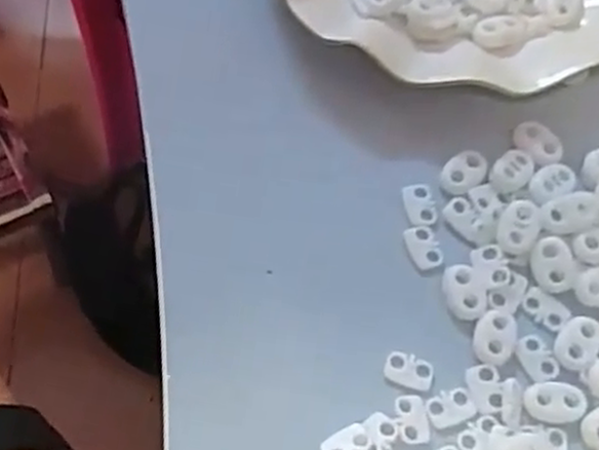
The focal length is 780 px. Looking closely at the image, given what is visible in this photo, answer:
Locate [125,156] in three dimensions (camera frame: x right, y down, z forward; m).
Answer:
(-0.262, -0.101, 1.157)

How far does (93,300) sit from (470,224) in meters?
0.834

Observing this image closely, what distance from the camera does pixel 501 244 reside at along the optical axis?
327 millimetres

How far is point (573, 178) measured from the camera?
34.4 centimetres

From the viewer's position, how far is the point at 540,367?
1.027 feet

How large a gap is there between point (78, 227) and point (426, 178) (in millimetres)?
814

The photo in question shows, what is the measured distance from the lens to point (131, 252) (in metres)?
1.058

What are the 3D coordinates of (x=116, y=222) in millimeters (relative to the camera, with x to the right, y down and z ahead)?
(-254, -3, 1057)

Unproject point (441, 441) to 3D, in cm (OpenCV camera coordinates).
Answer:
(5.1, 8.0, 29.3)

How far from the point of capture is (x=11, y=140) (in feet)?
3.454

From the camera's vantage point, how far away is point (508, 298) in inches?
12.65

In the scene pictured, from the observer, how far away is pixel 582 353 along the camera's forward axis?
12.24 inches

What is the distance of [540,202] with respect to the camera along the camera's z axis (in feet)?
1.097

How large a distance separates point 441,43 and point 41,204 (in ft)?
2.087

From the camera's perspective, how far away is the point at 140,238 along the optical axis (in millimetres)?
1052
